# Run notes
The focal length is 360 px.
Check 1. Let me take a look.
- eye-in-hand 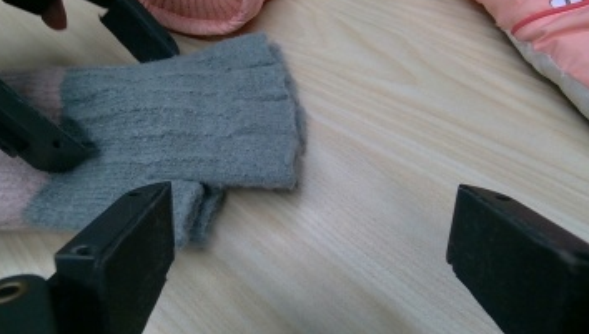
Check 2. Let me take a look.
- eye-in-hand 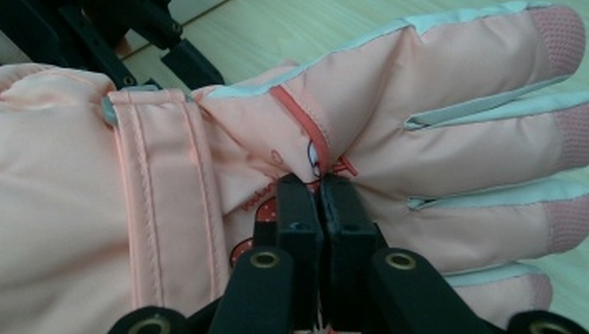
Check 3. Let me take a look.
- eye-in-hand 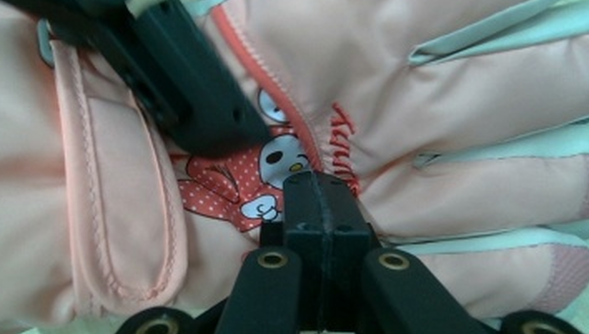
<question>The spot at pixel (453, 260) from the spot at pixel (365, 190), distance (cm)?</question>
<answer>3.3 centimeters</answer>
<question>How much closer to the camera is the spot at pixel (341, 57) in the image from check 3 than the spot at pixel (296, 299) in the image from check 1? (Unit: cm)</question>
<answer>2.3 centimeters</answer>
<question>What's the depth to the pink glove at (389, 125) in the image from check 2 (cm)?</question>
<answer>10.6 centimeters</answer>
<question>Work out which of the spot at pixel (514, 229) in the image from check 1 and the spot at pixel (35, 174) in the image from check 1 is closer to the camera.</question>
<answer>the spot at pixel (514, 229) in the image from check 1</answer>
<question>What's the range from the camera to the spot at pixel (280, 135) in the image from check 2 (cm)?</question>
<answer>10.0 centimeters</answer>
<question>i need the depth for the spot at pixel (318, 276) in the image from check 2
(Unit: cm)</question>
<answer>7.6 centimeters</answer>
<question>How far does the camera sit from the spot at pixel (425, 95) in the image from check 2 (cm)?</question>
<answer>10.0 centimeters</answer>
